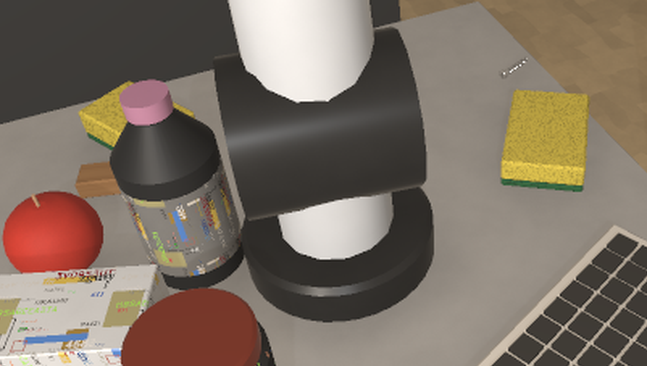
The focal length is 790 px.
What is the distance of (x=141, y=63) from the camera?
1085 millimetres

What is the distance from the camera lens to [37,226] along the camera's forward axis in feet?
1.848

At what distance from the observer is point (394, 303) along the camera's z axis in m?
0.535

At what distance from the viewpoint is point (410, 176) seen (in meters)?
0.482

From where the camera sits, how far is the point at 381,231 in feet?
1.763

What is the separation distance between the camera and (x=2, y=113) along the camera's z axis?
107.3 centimetres

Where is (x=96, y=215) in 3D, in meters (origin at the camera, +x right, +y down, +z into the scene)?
(-0.162, 0.024, 0.592)

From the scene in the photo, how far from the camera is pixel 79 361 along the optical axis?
0.455 m

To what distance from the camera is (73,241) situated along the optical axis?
56.8 centimetres

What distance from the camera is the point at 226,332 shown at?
0.402 m

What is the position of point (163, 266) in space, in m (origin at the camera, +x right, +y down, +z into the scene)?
(-0.110, 0.059, 0.566)
